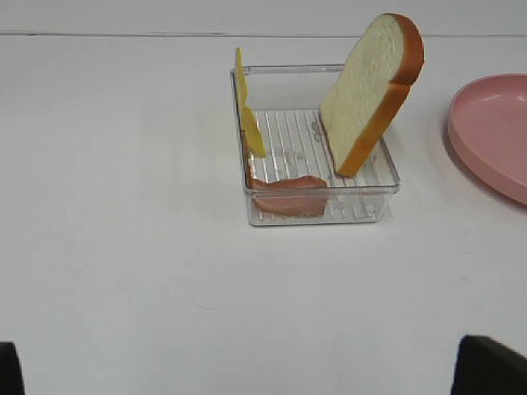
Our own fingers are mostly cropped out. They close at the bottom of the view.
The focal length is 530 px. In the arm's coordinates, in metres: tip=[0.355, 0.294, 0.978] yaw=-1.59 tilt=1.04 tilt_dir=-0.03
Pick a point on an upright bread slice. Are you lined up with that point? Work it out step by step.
Upright bread slice: at (370, 93)
Going straight down, the gripper lands: below the picture
Gap right in the picture ≈ 0.126 m
Gap up in the picture ≈ 0.348 m
Picture right, in the arm's axes = (cos(yaw), sin(yaw)) = (cos(-1.59), sin(-1.59)) = (-0.019, -1.000)
Picture up, in the arm's axes = (-sin(yaw), cos(yaw)) = (1.000, -0.019)
Move = gap right × picture right + gap up × picture up = 0.126 × (-0.019, -1.000) + 0.348 × (1.000, -0.019) = (0.346, -0.133) m
New position = tip + move = (0.355, 0.294) + (0.346, -0.133) = (0.701, 0.161) m
Length of the move = √(0.346² + (-0.133)²) = 0.371 m
Lined up (within 0.02 m)? 0.371 ≥ 0.02, so no
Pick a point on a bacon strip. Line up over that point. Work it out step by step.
Bacon strip: at (290, 200)
Going straight down, the gripper lands: below the picture
Gap right in the picture ≈ 0.056 m
Gap up in the picture ≈ 0.265 m
Picture right, in the arm's axes = (cos(yaw), sin(yaw)) = (cos(-1.59), sin(-1.59)) = (-0.019, -1.000)
Picture up, in the arm's axes = (-sin(yaw), cos(yaw)) = (1.000, -0.019)
Move = gap right × picture right + gap up × picture up = 0.056 × (-0.019, -1.000) + 0.265 × (1.000, -0.019) = (0.264, -0.061) m
New position = tip + move = (0.355, 0.294) + (0.264, -0.061) = (0.619, 0.233) m
Length of the move = √(0.264² + (-0.061)²) = 0.271 m
Lined up before moving (within 0.02 m)? 0.271 ≥ 0.02, so no
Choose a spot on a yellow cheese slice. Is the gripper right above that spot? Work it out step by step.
Yellow cheese slice: at (248, 115)
Going straight down, the gripper lands: below the picture
Gap right in the picture ≈ 0.021 m
Gap up in the picture ≈ 0.369 m
Picture right, in the arm's axes = (cos(yaw), sin(yaw)) = (cos(-1.59), sin(-1.59)) = (-0.019, -1.000)
Picture up, in the arm's axes = (-sin(yaw), cos(yaw)) = (1.000, -0.019)
Move = gap right × picture right + gap up × picture up = 0.021 × (-0.019, -1.000) + 0.369 × (1.000, -0.019) = (0.369, -0.028) m
New position = tip + move = (0.355, 0.294) + (0.369, -0.028) = (0.724, 0.266) m
Length of the move = √(0.369² + (-0.028)²) = 0.370 m
Lined up (within 0.02 m)? 0.370 ≥ 0.02, so no
